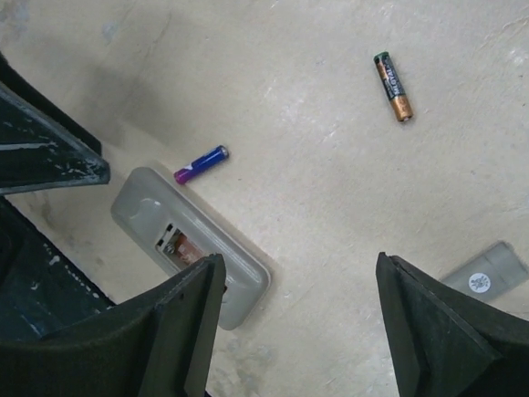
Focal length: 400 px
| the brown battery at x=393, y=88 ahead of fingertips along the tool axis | 11.9 centimeters |
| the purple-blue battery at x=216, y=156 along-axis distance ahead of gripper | 11.9 centimeters |
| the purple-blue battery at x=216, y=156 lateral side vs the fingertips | left |
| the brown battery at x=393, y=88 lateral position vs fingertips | 5.4 centimeters right |
